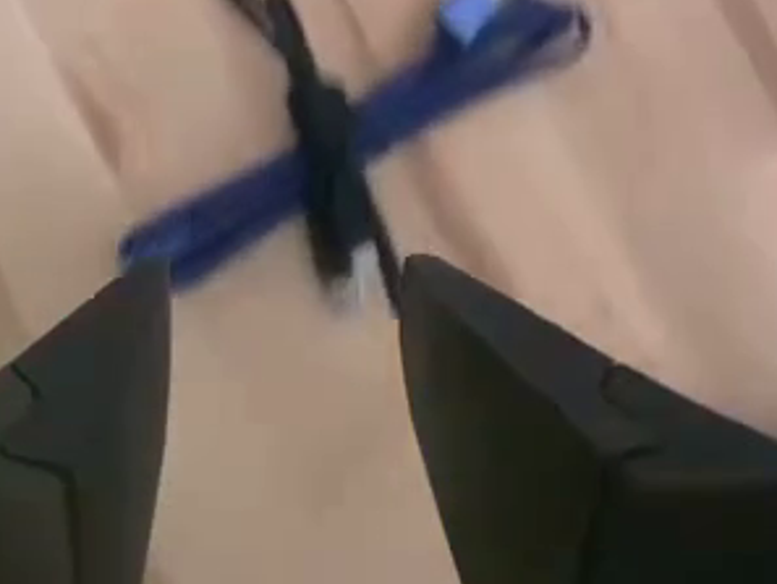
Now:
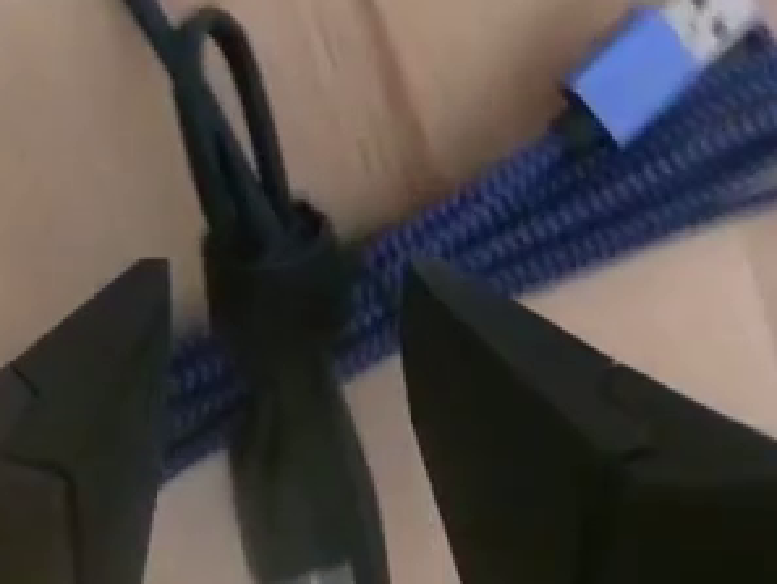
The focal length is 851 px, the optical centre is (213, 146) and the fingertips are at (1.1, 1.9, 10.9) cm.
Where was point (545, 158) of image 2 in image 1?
[432, 54]
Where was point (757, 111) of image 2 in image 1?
[527, 21]
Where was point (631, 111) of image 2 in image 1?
[469, 29]
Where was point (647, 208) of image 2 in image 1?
[485, 74]
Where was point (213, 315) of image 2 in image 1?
[290, 127]
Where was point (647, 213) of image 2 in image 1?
[485, 77]
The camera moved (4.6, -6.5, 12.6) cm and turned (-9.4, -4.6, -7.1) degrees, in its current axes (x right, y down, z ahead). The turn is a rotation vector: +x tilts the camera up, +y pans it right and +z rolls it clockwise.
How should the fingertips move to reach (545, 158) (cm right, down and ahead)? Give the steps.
Match in image 1: (432, 54)
Lens distortion: small
Corrected for the turn = (432, 54) rotated by (9.4, 4.6, 7.1) degrees = (534, -61)
Shift in y = -61 - 158 = -219 px
Pixels from centre = -61 - 146 = -207 px
Depth = (focal length * move down - pixels from centre * move ahead) / shift = (851 * (-6.5) - (-207) * 12.6) / (-219) = (-5531.5 - (-2608.2)) / (-219) = -2923.3 / (-219) = 13.3 cm
Right of the camera = (x - centre x) * depth / focal length = (545 - 213) * 13.3 / 851 = 5.2 cm
Down from the camera = (y - centre y) * depth / focal length = (158 - 146) * 13.3 / 851 = 0.2 cm
Offset = (right, down, depth) - fingertips = (5.2, 0.2, 13.3) - (1.1, 1.9, 10.9) = (4.1, -1.7, 2.4) cm
Would closing now pinch that exact spot? no
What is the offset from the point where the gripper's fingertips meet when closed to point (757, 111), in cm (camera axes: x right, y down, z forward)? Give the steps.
Match in image 1: (527, 21)
Lens distortion: small
Corrected for the turn = (527, 21) rotated by (9.4, 4.6, 7.1) degrees = (643, -85)
Shift in y = -85 - 111 = -196 px
Pixels from centre = -85 - 146 = -231 px
Depth = (focal length * move down - pixels from centre * move ahead) / shift = (851 * (-6.5) - (-231) * 12.6) / (-196) = (-5531.5 - (-2910.6)) / (-196) = -2620.9 / (-196) = 13.4 cm
Right of the camera = (x - centre x) * depth / focal length = (757 - 213) * 13.4 / 851 = 8.6 cm
Down from the camera = (y - centre y) * depth / focal length = (111 - 146) * 13.4 / 851 = -0.6 cm
Offset = (right, down, depth) - fingertips = (8.6, -0.6, 13.4) - (1.1, 1.9, 10.9) = (7.5, -2.5, 2.5) cm
Would closing now pinch that exact spot? no
